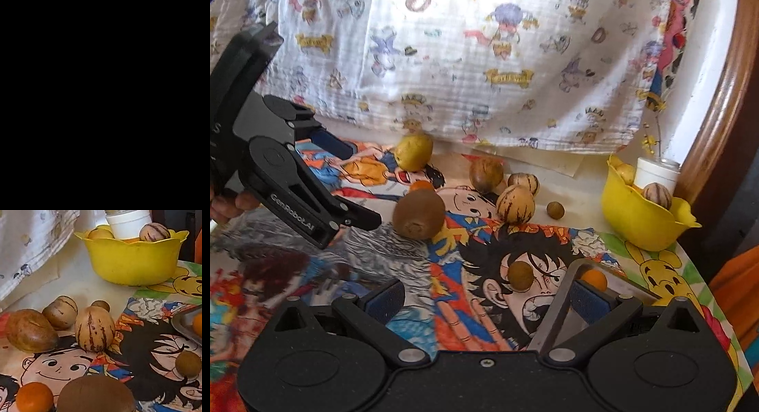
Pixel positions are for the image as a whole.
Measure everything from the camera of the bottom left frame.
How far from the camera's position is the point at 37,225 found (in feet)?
1.326

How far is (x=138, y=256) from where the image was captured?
1.507 ft

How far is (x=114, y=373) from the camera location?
0.936 feet

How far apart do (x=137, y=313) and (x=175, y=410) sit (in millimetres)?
205

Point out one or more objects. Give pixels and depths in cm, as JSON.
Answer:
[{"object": "white jar", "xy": [127, 219], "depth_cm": 46.8}, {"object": "yellow bowl", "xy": [130, 259], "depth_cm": 46.6}, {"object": "brown fruit", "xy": [31, 331], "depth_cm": 30.2}, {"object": "big brown kiwi", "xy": [95, 410], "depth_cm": 18.4}]

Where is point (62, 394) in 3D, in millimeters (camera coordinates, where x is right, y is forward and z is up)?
(-29, 199, -64)

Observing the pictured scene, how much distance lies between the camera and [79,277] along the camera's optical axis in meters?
0.566

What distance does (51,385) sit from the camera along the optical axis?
0.876 feet

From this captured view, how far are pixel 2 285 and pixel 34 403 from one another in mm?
189

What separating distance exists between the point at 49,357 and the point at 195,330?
0.190m

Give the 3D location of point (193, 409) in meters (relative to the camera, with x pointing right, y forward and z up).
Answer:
(0.089, 0.231, -0.086)

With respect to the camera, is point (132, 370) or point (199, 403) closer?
point (199, 403)

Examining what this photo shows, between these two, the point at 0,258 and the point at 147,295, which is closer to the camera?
the point at 0,258

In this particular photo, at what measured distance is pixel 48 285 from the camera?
1.608 feet

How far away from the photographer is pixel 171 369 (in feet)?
0.950

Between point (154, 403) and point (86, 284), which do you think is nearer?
point (154, 403)

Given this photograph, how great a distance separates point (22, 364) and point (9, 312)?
118 millimetres

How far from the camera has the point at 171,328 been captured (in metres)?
0.375
